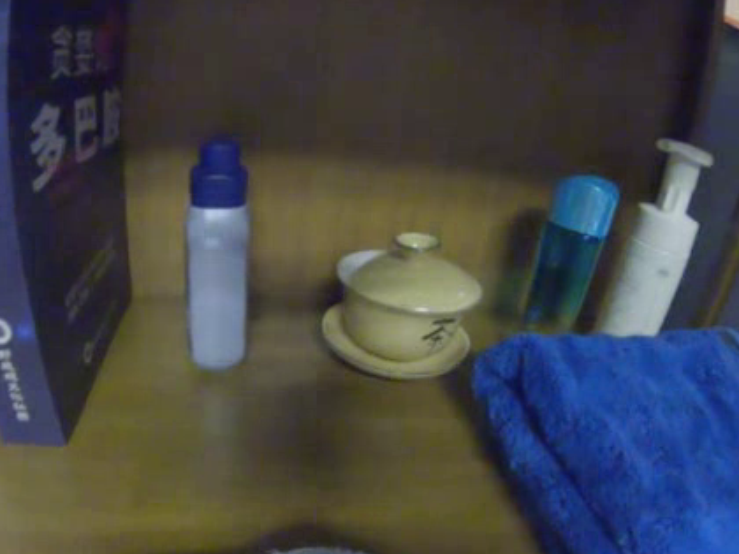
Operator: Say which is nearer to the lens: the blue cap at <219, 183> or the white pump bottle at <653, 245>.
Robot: the blue cap
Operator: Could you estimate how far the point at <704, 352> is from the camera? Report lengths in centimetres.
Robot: about 28.6 cm
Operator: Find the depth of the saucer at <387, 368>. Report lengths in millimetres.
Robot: about 316 mm
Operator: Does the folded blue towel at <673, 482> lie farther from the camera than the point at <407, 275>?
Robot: no
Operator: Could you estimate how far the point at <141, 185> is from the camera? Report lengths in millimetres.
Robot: about 355 mm
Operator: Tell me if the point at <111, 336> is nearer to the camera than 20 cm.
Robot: no
